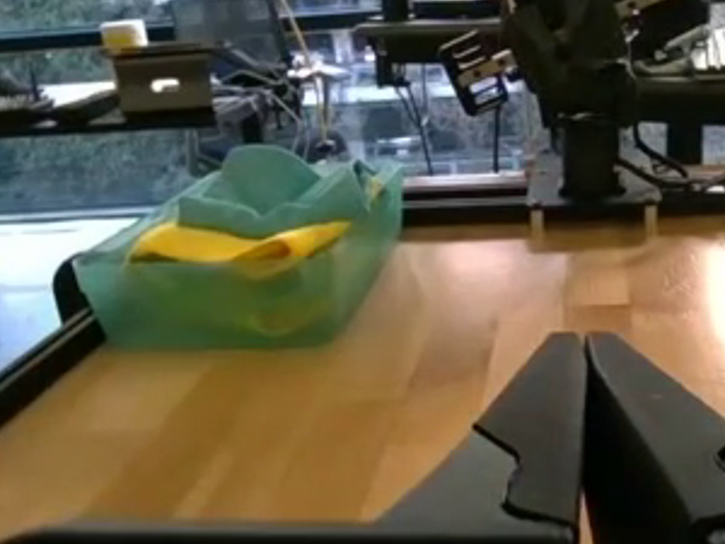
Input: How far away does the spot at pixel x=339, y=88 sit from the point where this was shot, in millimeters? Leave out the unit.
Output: 3211
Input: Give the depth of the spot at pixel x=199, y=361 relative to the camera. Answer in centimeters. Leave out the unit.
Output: 56.5
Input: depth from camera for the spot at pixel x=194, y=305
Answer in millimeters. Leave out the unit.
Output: 569
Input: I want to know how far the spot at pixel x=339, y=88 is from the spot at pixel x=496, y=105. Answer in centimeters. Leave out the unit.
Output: 270.9
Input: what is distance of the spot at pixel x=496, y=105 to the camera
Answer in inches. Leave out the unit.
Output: 22.8
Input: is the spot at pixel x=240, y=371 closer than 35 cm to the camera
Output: no
